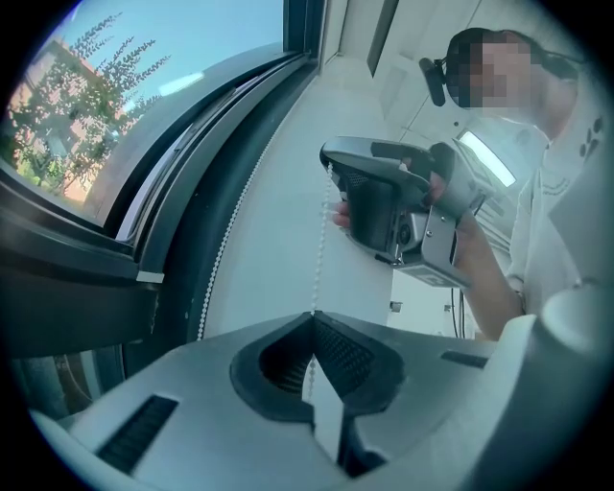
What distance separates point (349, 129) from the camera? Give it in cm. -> About 24.5 cm from the camera.
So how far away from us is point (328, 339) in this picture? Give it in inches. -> About 3.3 in.
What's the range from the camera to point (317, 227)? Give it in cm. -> I'd say 18.5 cm.
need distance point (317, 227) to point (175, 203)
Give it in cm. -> Estimated: 16.5 cm.
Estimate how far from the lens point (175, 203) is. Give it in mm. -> Estimated at 115 mm.
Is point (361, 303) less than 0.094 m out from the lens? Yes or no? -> No
